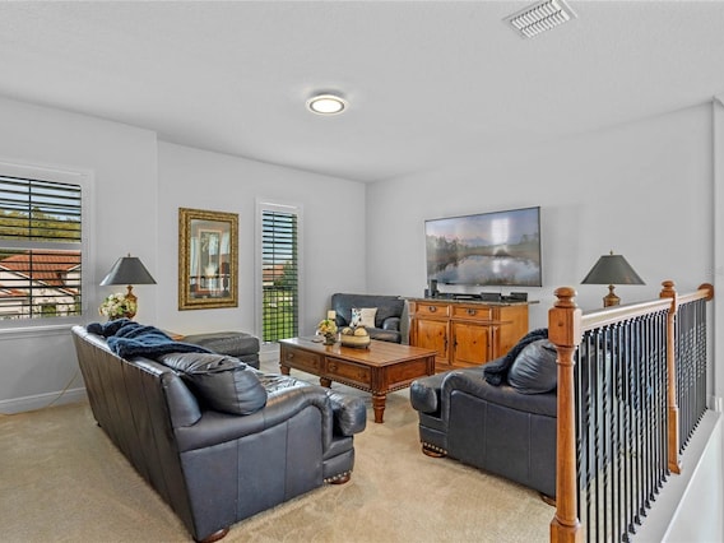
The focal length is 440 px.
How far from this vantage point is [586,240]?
16.0 ft

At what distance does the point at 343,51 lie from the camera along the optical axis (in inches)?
118

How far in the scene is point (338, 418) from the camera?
254cm

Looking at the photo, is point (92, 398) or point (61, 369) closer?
point (92, 398)

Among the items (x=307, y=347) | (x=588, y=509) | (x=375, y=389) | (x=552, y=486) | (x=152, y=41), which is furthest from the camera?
(x=307, y=347)

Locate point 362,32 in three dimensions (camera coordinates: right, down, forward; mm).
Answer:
(1, -1516, 2772)

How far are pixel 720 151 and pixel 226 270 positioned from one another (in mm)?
5257

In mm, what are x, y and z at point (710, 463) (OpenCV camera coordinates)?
(2669, 1472, 3464)

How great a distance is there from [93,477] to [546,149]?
530cm

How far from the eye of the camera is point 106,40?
281 cm

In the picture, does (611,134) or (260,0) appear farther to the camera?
(611,134)

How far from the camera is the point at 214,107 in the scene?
398cm

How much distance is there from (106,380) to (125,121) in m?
2.88

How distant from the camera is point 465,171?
597 centimetres

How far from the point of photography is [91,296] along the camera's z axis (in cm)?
422

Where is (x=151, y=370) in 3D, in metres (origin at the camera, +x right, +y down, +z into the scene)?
(-0.95, 0.45, 1.93)

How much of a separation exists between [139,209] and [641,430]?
4637mm

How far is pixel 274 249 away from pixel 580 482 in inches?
198

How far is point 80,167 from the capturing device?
4.12 meters

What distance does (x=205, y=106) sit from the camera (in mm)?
3944

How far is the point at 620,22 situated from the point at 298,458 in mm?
3182

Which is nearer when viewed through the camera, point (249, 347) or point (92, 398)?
point (92, 398)

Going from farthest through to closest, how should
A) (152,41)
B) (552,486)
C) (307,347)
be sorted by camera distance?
(307,347) → (152,41) → (552,486)
